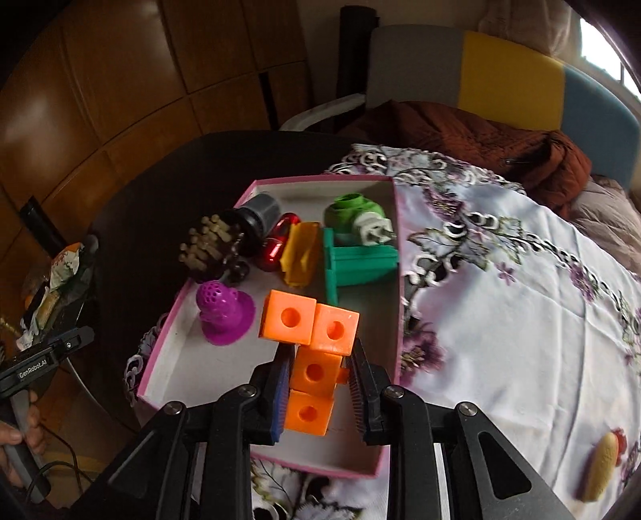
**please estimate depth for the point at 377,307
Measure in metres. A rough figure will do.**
0.20 m

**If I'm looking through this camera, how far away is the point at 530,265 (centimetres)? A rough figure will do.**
20 cm

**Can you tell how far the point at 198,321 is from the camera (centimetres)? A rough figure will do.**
22 cm

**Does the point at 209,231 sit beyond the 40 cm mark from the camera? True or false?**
false

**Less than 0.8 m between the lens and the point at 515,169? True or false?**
true

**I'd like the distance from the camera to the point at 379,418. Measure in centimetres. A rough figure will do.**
7 cm

